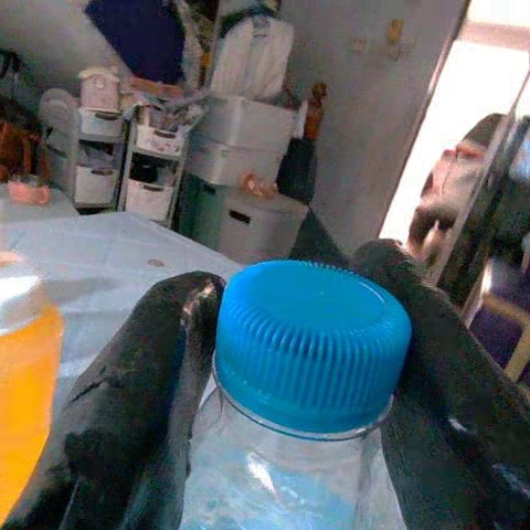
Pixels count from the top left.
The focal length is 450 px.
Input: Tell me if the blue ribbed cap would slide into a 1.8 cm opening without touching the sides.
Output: No.
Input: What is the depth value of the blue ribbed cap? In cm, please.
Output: 6.5 cm.
